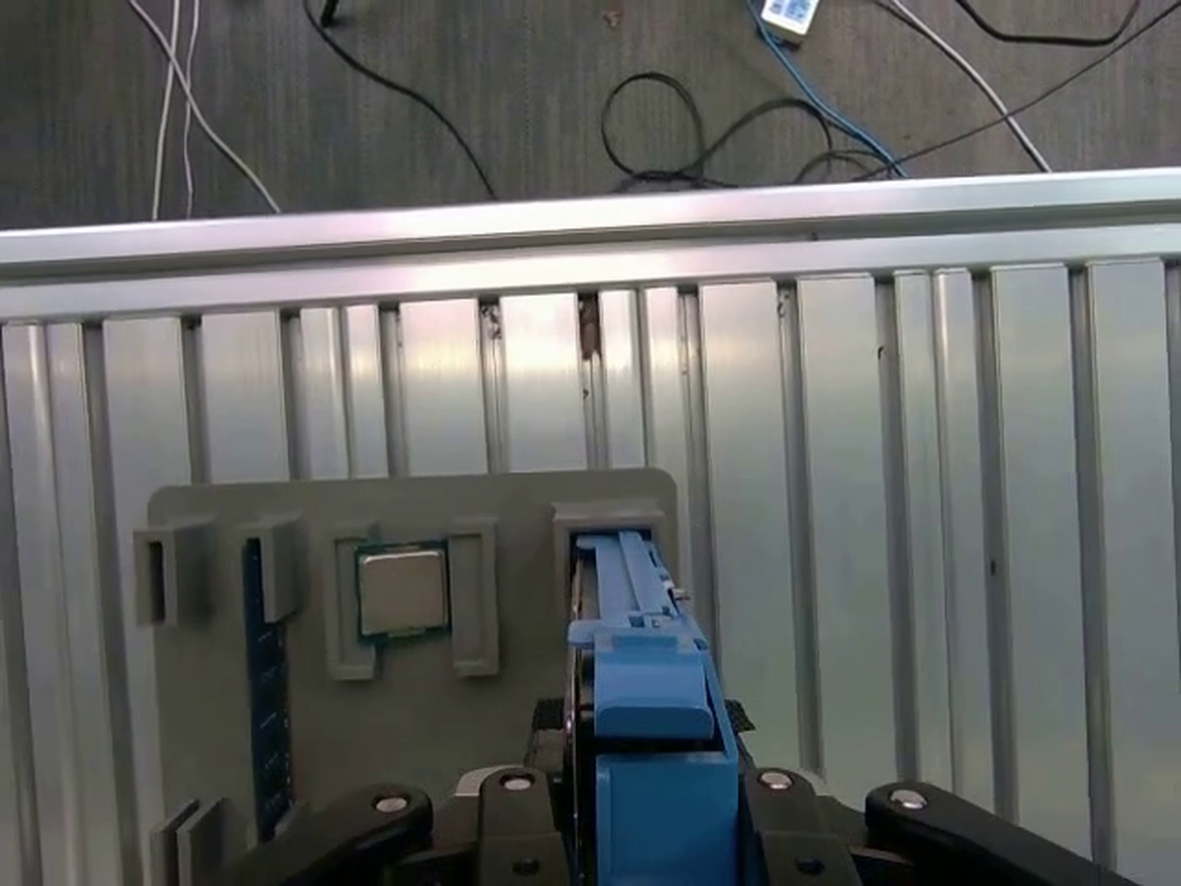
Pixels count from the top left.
**Tell me how wide the small square silver processor chip is. Give it in mm. Leave out the unit.**
32

**Give the depth of the small square silver processor chip relative to the camera. Give it in mm. Leave out the unit.**
277

